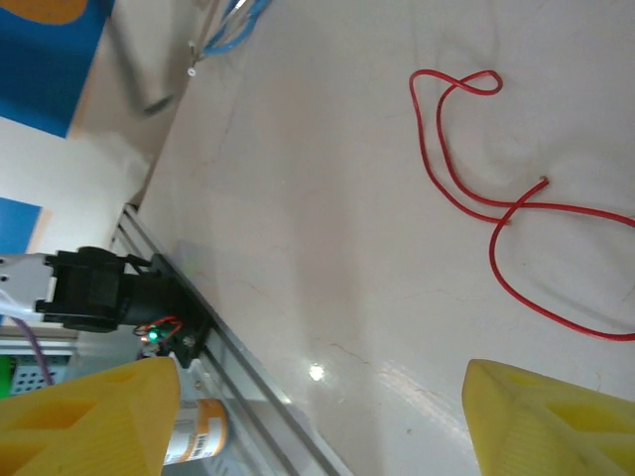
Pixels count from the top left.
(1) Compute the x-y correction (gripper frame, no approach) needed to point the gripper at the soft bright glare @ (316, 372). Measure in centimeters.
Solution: left 0.3 and down 16.8
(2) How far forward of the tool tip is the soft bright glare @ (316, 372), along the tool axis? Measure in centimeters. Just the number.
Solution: 16.5
